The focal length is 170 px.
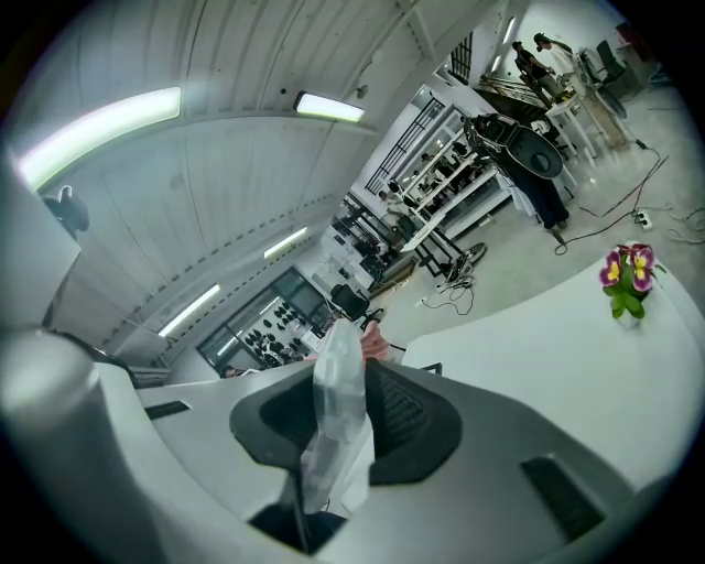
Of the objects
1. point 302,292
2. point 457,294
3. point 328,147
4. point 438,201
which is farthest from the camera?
point 302,292

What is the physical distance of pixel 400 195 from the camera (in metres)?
3.113

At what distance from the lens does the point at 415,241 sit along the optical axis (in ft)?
7.757

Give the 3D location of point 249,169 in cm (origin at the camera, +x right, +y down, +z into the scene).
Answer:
(-130.3, -140.4, 167.1)

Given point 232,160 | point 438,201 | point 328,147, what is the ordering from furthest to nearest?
point 438,201 → point 328,147 → point 232,160

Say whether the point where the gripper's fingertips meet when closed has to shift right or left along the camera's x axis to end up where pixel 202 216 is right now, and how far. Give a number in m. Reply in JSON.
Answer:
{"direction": "left", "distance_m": 1.867}

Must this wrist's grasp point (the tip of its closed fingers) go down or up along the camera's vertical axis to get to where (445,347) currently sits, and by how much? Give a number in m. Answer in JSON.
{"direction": "down", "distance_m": 0.176}

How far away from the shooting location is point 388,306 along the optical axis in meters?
3.678

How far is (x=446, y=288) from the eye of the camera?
2.235 meters

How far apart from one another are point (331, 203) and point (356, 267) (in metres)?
2.004

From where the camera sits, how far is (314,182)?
10.429 feet

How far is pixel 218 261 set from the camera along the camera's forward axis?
2.455m

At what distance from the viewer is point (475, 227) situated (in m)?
2.741

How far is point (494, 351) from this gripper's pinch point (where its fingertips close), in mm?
461

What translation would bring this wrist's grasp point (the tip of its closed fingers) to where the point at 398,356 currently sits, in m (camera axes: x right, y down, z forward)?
(0.608, 0.957, 1.945)

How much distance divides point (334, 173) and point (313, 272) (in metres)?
2.687

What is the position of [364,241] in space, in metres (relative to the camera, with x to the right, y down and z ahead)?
(0.332, -1.137, 4.831)

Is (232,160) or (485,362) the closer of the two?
(485,362)

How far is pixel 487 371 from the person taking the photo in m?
0.316

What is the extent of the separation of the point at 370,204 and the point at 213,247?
422.2cm

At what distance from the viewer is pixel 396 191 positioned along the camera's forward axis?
3.190 meters

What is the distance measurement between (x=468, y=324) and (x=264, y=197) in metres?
3.002

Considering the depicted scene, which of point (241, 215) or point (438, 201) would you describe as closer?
point (241, 215)

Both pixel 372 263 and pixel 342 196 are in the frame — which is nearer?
pixel 342 196

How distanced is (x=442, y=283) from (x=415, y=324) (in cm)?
78.4

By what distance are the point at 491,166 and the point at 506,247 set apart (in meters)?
1.864

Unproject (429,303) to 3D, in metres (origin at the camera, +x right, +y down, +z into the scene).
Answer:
(1.158, 0.354, 2.385)
